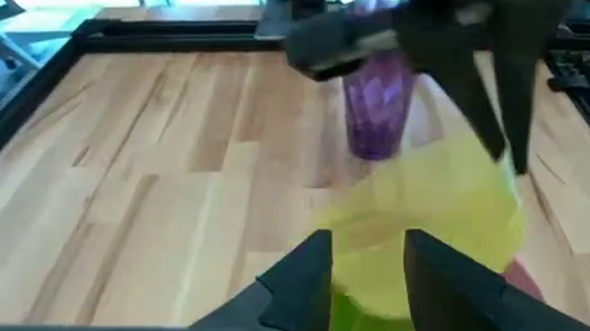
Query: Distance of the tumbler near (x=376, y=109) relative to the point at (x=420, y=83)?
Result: Looks like 19.4 centimeters.
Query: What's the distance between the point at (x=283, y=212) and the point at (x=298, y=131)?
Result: That's roughly 13.4 centimeters.
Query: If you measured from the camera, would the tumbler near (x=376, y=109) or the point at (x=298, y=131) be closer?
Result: Closer: the tumbler near (x=376, y=109)
